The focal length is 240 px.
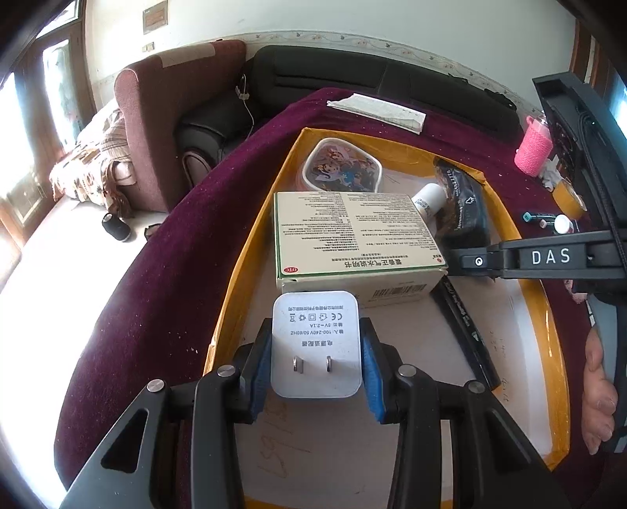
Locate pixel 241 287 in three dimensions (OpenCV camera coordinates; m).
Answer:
(-0.038, 0.012, 0.121)

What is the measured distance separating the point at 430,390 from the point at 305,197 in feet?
0.42

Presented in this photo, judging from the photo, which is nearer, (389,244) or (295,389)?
(295,389)

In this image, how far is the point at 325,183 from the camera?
7.14 inches

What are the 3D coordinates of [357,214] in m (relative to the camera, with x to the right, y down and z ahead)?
(0.026, -0.031, 0.145)

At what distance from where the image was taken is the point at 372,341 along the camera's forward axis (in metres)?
0.10

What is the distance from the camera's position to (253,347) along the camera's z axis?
9.1 centimetres

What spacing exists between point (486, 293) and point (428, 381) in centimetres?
14.5

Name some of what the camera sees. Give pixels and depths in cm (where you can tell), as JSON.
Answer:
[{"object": "green-and-white box", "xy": [353, 242], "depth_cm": 13.1}, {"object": "yellow-rimmed tray", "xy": [231, 298], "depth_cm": 10.9}, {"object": "white plug adapter", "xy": [316, 345], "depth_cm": 10.3}, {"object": "pink bottle", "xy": [535, 146]}, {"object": "cartoon-lidded container", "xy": [341, 166], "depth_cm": 19.9}, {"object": "marker", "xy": [464, 333], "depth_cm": 13.5}]

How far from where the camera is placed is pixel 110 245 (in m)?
1.02

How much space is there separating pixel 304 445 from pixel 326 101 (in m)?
0.52

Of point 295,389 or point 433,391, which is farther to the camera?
point 295,389

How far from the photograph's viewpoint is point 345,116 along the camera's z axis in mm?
361

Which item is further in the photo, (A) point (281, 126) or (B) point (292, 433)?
(A) point (281, 126)

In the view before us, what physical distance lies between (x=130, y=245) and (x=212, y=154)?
672 mm

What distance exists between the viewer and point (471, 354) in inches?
5.05

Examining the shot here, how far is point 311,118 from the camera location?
322mm

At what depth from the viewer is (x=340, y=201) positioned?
151 mm
